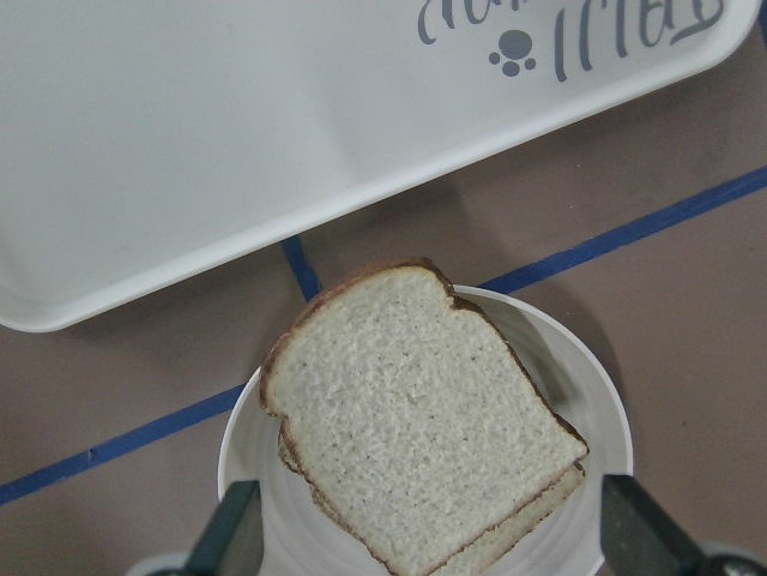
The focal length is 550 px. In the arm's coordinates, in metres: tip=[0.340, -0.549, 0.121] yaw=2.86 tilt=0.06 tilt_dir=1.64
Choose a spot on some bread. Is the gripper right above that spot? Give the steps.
Bread: at (420, 431)
Going straight down, the gripper lands at: (412, 404)
Error right in the picture ~ 0.004 m
Error up in the picture ~ -0.012 m
Picture right, in the arm's axes = (cos(yaw), sin(yaw)) = (cos(2.86), sin(2.86)) = (-0.961, 0.278)
Picture up, in the arm's axes = (-sin(yaw), cos(yaw)) = (-0.278, -0.961)
Move = error right * picture right + error up * picture up = 0.004 * (-0.961, 0.278) + (-0.012) * (-0.278, -0.961) = (-0.001, 0.013) m
Target = tip + move = (0.340, -0.549) + (-0.001, 0.013) = (0.339, -0.536) m
Length of the move = sqrt((-0.001)**2 + 0.013**2) = 0.013 m
Lined up (within 0.02 m)? 0.013 < 0.02, so yes
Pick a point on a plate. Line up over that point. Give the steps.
Plate: at (305, 543)
Going straight down, the gripper lands at: (412, 404)
Error right in the picture ~ -0.054 m
Error up in the picture ~ -0.091 m
Picture right, in the arm's axes = (cos(yaw), sin(yaw)) = (cos(2.86), sin(2.86)) = (-0.961, 0.278)
Picture up, in the arm's axes = (-sin(yaw), cos(yaw)) = (-0.278, -0.961)
Move = error right * picture right + error up * picture up = -0.054 * (-0.961, 0.278) + (-0.091) * (-0.278, -0.961) = (0.077, 0.072) m
Target = tip + move = (0.340, -0.549) + (0.077, 0.072) = (0.417, -0.477) m
Length of the move = sqrt(0.077**2 + 0.072**2) = 0.105 m
Already lined up (within 0.02 m)? 0.105 >= 0.02, so no
